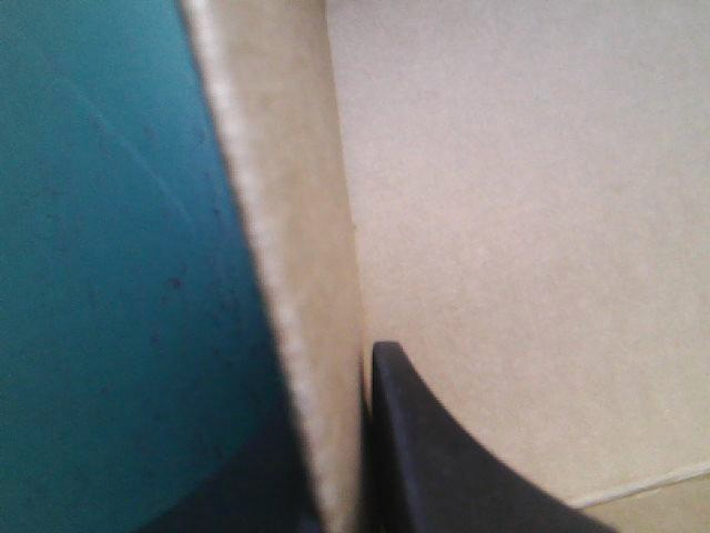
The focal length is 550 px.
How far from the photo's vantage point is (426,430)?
81mm

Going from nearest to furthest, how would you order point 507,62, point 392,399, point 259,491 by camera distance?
point 259,491
point 392,399
point 507,62

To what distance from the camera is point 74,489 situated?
17.9cm

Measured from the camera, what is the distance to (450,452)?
0.075 m

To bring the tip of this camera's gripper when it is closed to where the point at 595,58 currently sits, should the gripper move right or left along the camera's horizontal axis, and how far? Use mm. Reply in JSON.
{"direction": "right", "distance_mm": 77}

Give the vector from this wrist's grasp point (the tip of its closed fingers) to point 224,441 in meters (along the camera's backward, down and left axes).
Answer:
(-0.060, 0.034, 0.043)

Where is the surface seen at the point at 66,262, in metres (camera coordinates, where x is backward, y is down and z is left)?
(-0.177, 0.007, 0.091)

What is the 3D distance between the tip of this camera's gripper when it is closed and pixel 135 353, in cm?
9.2

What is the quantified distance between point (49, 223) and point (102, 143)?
31mm

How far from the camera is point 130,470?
17.9 cm

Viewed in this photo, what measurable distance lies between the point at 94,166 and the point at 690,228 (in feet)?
0.626

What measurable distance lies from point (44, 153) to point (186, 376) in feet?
0.276

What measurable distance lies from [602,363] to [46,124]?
194mm

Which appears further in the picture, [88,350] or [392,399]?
[88,350]

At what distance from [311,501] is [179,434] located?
0.427ft

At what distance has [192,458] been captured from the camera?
179 millimetres

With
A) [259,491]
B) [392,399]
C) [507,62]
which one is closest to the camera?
[259,491]

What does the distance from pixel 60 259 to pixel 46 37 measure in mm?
70

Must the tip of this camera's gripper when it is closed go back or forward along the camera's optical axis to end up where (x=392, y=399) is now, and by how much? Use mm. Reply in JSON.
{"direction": "back", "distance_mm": 29}

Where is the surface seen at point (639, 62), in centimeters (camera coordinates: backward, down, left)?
(-17.8, -5.7, -9.3)

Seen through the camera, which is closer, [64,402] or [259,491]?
[259,491]

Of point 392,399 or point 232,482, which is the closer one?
point 232,482

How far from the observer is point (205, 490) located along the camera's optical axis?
0.068 m

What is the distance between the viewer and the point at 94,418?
179 millimetres

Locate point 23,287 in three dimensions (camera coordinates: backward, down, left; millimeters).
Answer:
(-177, 15, 104)

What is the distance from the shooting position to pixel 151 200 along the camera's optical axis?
17.6 cm

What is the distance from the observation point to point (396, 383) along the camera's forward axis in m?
0.096
